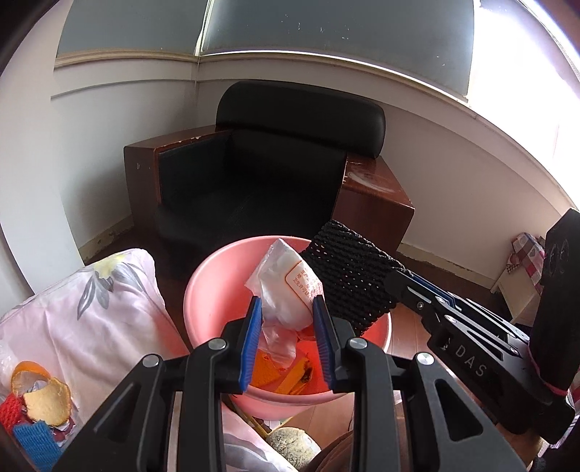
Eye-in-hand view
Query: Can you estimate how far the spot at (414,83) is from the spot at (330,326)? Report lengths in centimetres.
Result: About 118.0 centimeters
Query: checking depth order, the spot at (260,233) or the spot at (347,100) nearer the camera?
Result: The spot at (260,233)
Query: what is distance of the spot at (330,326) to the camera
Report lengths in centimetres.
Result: About 9.2 centimeters
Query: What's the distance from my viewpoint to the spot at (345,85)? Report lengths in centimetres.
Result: About 86.3 centimeters
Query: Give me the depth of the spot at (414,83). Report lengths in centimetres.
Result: About 72.2 centimeters
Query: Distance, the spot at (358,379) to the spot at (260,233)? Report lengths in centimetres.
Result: About 56.4 centimeters
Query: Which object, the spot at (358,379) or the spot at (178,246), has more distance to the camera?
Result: The spot at (178,246)
